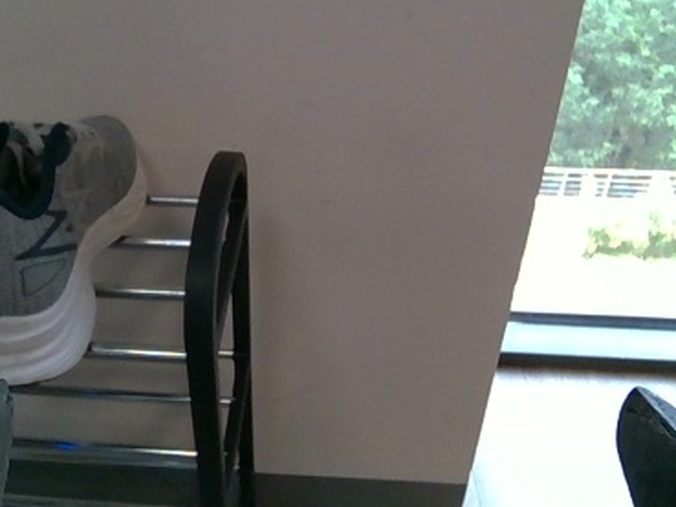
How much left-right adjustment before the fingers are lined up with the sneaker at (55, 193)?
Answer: 11.6 cm to the left
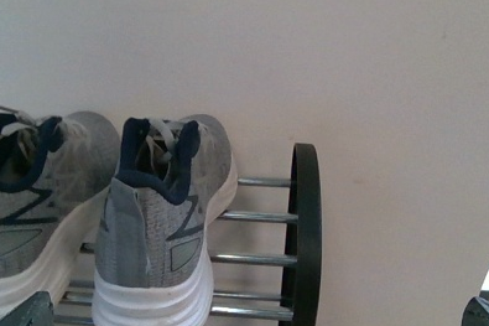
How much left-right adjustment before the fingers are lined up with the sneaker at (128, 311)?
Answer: 6.8 cm to the left
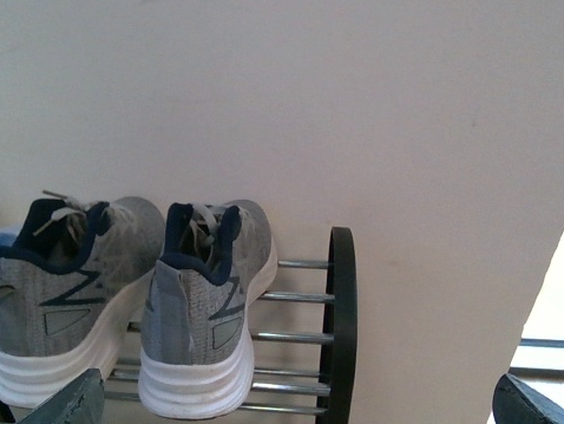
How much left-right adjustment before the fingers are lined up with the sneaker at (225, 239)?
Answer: 3.4 cm to the left
